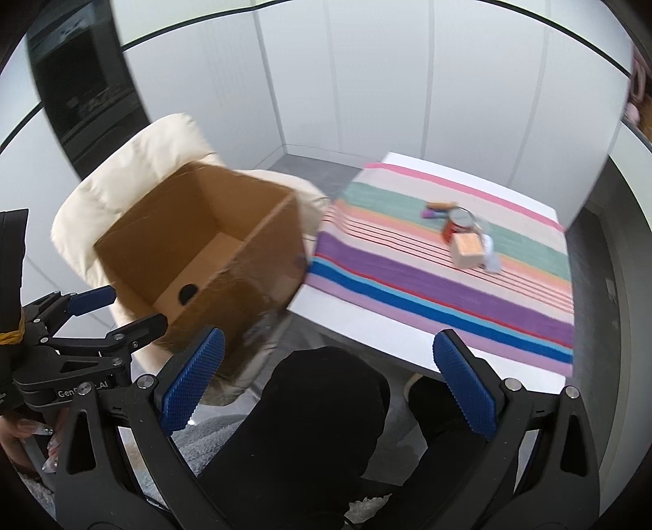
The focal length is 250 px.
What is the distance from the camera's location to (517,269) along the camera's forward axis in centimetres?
40.7

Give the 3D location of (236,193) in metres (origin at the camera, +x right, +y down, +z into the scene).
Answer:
(-0.164, -0.117, 0.427)

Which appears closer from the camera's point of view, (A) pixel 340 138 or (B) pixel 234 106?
(B) pixel 234 106

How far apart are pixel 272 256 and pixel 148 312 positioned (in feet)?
0.964

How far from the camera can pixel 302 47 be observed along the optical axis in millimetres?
926

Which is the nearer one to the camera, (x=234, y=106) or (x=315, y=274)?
(x=315, y=274)

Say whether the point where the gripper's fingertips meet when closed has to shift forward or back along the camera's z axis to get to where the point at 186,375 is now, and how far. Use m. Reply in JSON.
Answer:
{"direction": "back", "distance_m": 0.057}

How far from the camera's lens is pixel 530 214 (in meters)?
0.489

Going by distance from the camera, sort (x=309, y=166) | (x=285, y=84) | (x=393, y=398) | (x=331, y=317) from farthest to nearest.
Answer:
(x=309, y=166) > (x=285, y=84) > (x=393, y=398) > (x=331, y=317)

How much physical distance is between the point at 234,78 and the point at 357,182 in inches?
38.40

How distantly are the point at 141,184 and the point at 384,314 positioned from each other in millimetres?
651

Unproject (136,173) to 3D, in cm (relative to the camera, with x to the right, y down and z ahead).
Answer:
(-49.3, -21.5, 48.3)

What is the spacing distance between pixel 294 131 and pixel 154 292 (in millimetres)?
1286

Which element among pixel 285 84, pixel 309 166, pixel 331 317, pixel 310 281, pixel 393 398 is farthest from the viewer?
pixel 309 166

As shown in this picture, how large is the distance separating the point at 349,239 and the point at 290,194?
0.193 metres

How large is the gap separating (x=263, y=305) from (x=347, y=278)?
157 mm

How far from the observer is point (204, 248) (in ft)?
1.872

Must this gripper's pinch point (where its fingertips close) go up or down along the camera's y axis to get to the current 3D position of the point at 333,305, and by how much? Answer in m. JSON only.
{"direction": "down", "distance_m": 0.044}

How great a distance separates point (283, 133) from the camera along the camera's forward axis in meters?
1.466

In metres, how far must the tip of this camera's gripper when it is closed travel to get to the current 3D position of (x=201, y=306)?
0.189

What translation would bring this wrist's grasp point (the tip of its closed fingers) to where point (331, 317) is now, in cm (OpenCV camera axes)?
(0.6, 6.3, 27.3)

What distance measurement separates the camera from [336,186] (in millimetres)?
1312

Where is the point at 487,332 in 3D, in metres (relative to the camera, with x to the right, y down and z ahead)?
(0.271, 0.127, 0.347)

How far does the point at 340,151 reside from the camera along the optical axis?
4.494 ft

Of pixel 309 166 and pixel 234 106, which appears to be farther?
pixel 309 166

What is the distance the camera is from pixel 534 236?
449mm

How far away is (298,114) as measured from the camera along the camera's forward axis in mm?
1298
